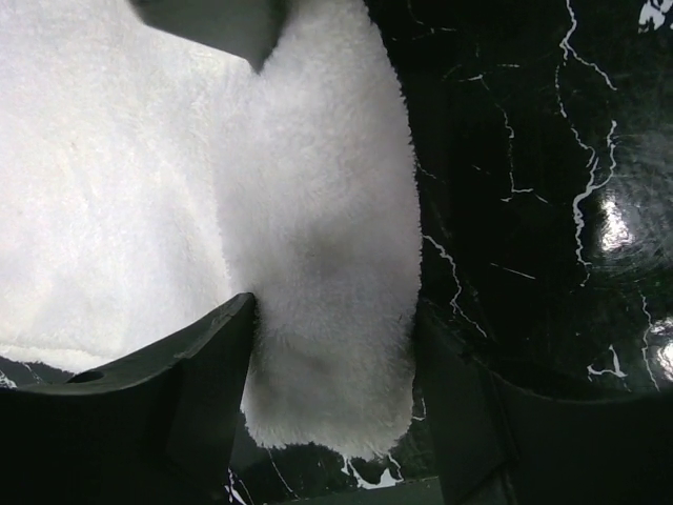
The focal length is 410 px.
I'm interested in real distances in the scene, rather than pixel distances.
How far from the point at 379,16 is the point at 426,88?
31 mm

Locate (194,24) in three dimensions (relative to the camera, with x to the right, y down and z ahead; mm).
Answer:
(-25, -40, 71)

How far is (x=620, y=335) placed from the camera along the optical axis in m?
0.127

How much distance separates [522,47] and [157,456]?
0.466ft

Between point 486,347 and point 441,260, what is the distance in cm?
5.6

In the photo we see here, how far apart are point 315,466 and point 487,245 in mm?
130

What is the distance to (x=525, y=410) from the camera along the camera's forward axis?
5.6cm

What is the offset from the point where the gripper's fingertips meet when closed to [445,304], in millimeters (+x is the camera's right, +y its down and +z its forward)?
(41, -2, 1)

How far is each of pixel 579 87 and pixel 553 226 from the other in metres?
0.042

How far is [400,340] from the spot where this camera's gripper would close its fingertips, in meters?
0.029

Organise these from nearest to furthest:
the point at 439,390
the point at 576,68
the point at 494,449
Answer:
the point at 494,449 < the point at 439,390 < the point at 576,68

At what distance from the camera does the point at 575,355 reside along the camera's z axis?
0.134m

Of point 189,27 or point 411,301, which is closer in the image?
point 189,27

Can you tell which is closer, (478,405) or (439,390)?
(478,405)

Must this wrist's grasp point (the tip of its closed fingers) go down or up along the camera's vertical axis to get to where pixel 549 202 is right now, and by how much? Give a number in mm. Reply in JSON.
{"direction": "up", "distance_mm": 36}

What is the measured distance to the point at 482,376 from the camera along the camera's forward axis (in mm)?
78

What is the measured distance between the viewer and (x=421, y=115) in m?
0.141

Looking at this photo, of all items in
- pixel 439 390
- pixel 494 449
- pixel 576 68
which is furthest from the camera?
pixel 576 68

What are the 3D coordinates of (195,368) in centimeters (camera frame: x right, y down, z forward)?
(-3.0, 2.4, 8.6)

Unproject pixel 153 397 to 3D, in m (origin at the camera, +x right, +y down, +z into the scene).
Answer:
(-0.030, 0.023, 0.066)

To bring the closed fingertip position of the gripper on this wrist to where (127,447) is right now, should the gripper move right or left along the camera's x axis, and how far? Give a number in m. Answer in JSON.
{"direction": "left", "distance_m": 0.029}

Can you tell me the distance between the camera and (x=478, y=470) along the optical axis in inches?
2.83

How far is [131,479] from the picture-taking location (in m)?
0.063

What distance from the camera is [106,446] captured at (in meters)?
0.056

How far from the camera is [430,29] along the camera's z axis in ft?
0.442

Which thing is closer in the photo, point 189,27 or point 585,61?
point 189,27

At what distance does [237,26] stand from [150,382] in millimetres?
69
